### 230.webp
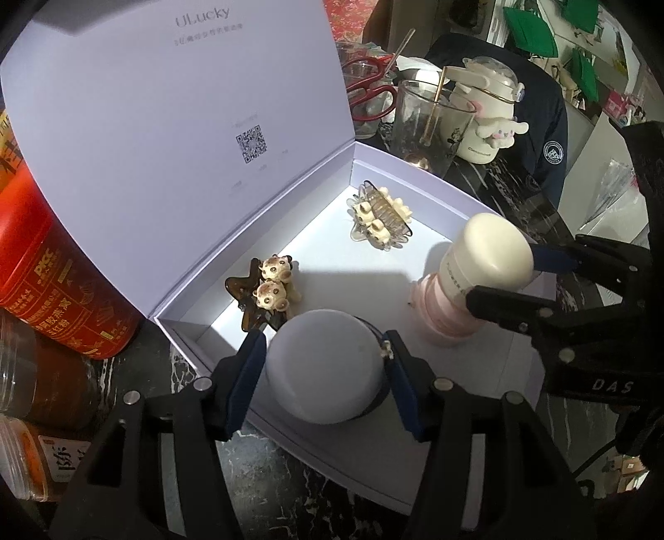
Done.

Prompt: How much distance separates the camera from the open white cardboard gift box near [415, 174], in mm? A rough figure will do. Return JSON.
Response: {"answer_mm": 211}

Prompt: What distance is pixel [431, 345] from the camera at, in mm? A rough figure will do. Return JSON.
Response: {"answer_mm": 178}

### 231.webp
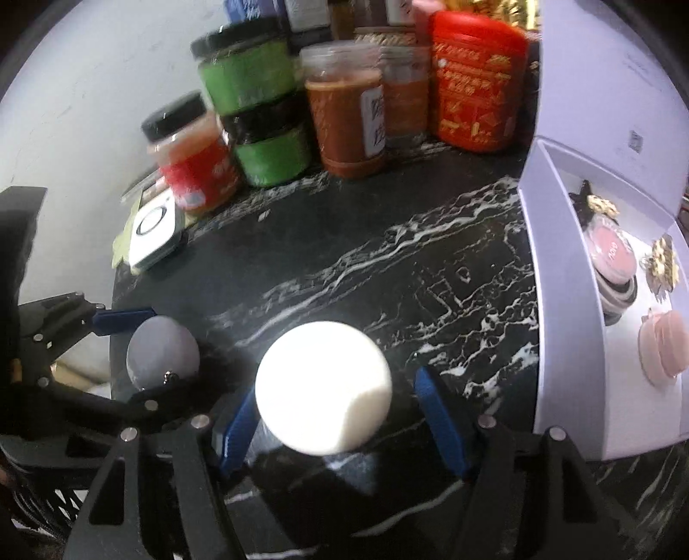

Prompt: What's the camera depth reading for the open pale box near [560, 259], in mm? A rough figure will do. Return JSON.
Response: {"answer_mm": 119}

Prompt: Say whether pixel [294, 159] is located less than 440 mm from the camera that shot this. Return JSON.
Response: {"answer": true}

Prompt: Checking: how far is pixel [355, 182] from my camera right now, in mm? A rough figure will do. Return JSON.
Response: {"answer_mm": 217}

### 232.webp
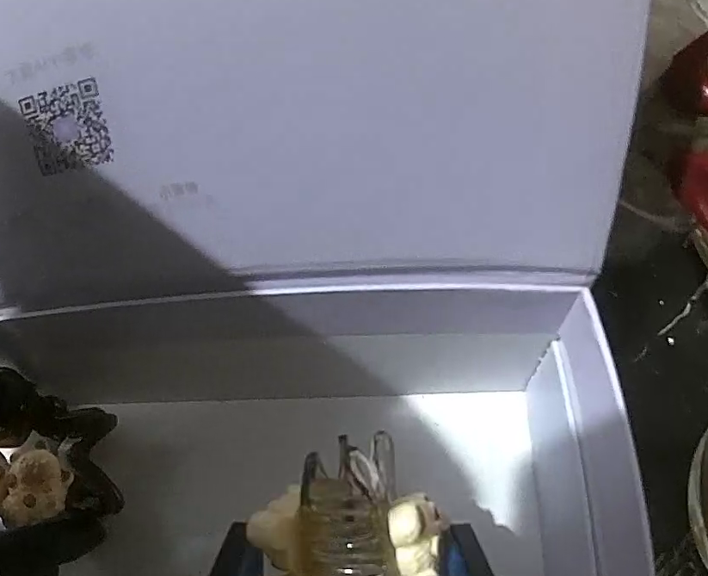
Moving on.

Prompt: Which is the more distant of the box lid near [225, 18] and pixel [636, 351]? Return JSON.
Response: {"answer": "pixel [636, 351]"}

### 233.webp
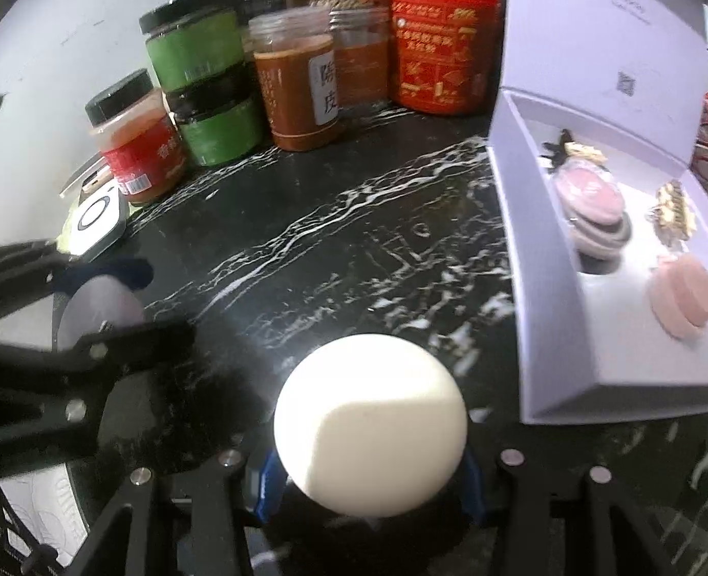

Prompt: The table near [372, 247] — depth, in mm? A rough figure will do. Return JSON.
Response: {"answer_mm": 185}

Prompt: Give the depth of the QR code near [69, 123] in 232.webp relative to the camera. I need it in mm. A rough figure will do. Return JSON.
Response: {"answer_mm": 93}

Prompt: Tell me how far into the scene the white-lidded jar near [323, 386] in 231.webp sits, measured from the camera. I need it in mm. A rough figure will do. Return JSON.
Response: {"answer_mm": 91}

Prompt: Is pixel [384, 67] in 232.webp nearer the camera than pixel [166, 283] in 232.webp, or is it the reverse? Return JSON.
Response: {"answer": "pixel [384, 67] in 232.webp"}

